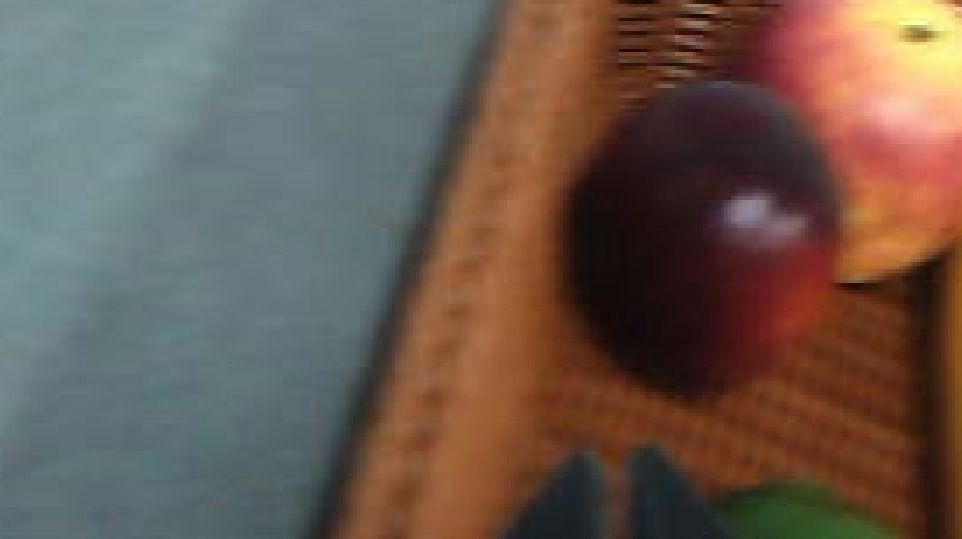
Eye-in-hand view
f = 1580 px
Q1. In a left-right mirrored copy of this photo, which side shows the dark red fruit seen at (x=704, y=211), right or left?
A1. left

Q2. With the least rotation, the arm should get the dark red fruit seen at (x=704, y=211) off the edge of the image. Should the camera yaw left or right?
A2. left

